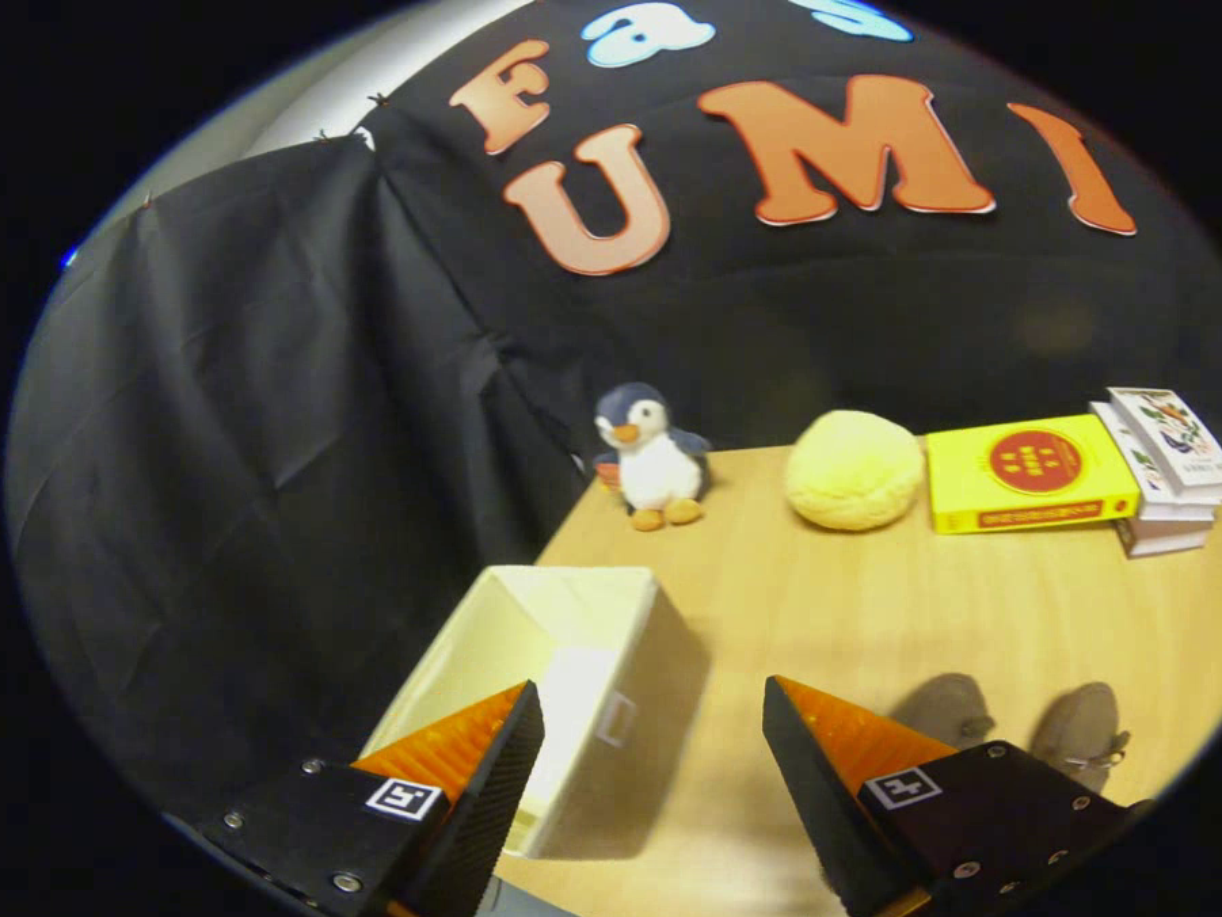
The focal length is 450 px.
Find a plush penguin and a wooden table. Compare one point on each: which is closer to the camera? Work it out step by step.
Plush penguin: at (651, 457), depth ≈ 65.0 cm
Wooden table: at (853, 597), depth ≈ 43.9 cm
Comparison: 43.9 < 65.0
Closer: wooden table
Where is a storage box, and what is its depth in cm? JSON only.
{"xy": [568, 678], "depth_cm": 47.0}
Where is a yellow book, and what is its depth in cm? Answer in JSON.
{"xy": [1027, 472], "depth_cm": 39.0}
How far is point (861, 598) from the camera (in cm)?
43.3
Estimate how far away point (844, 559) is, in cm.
48.5
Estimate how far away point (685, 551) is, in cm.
60.8
